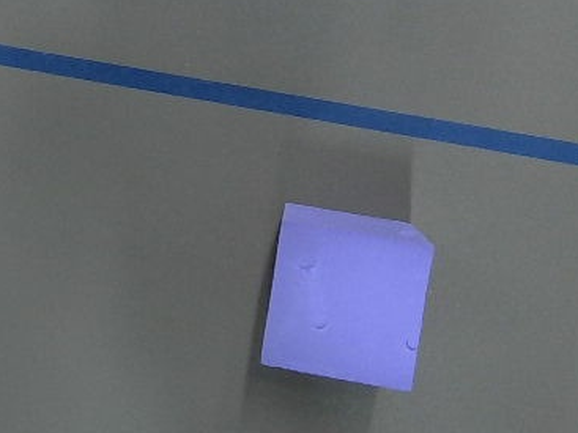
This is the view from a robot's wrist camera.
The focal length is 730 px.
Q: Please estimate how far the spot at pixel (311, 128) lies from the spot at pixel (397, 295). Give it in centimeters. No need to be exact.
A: About 9 centimeters apart.
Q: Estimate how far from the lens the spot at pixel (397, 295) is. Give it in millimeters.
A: Depth: 298 millimeters.
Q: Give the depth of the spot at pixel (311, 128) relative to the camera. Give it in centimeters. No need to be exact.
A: Its depth is about 35 centimeters.
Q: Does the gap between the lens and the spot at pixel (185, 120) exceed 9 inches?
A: Yes
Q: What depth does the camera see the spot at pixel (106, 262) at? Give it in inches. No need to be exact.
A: Looks like 14 inches.
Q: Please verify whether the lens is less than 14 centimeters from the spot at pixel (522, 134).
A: No
